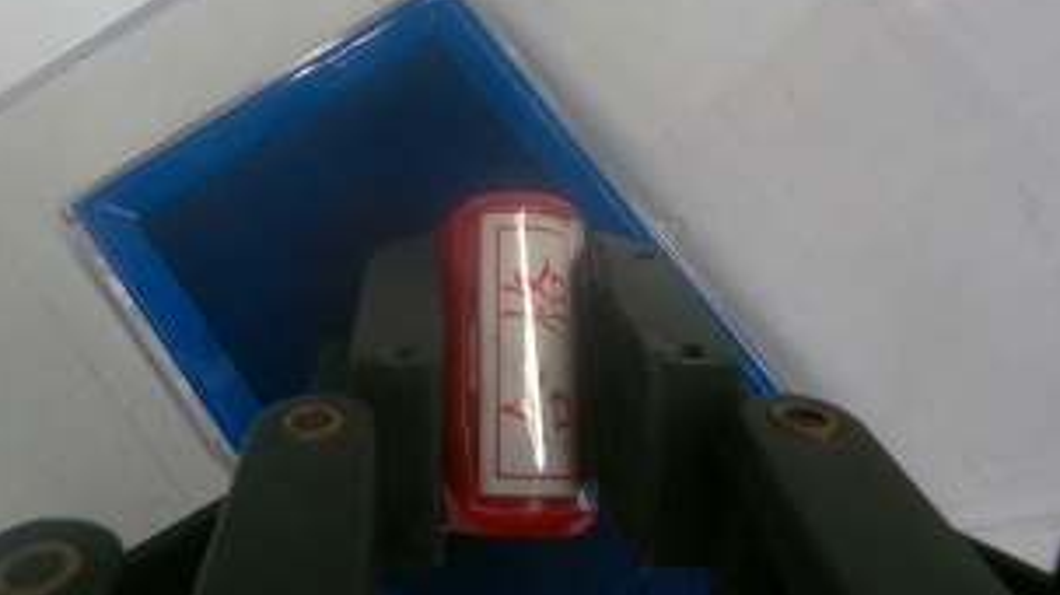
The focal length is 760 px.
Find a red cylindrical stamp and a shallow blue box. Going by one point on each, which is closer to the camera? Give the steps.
Red cylindrical stamp: at (512, 271), depth ≈ 9.8 cm
Shallow blue box: at (236, 229), depth ≈ 13.5 cm
Comparison: 9.8 < 13.5
Closer: red cylindrical stamp
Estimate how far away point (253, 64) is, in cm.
16.0
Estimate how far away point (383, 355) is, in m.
0.078
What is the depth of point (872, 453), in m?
0.066
